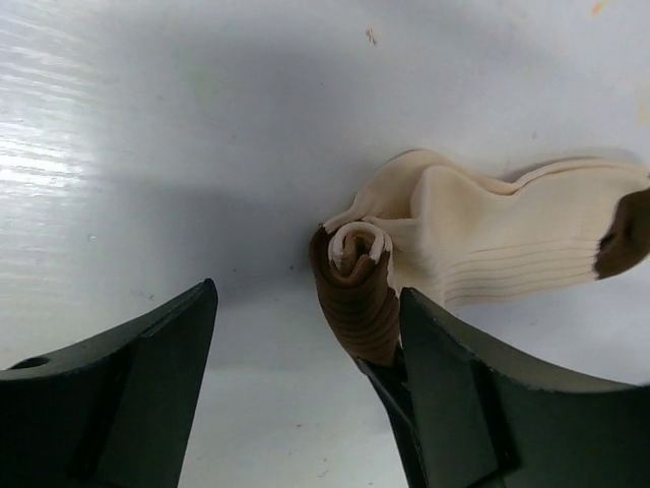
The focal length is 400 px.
Input: Judging by depth only, is the spot at pixel (145, 51) nearer to the viewer than the cream sock seen at (498, 239)? Answer yes or no. Don't guess: give 'unknown' if it isn't shown.
Output: Yes
